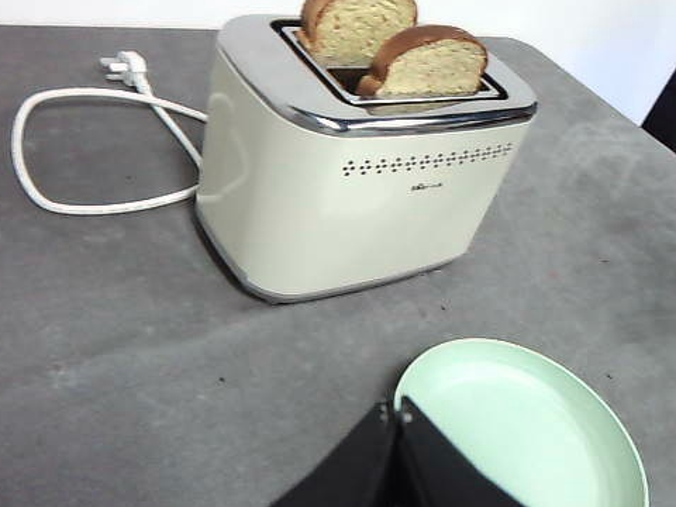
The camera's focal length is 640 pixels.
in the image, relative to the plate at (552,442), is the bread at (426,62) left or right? left
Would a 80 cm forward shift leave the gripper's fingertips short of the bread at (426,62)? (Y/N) N
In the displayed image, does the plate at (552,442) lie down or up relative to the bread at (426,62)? down
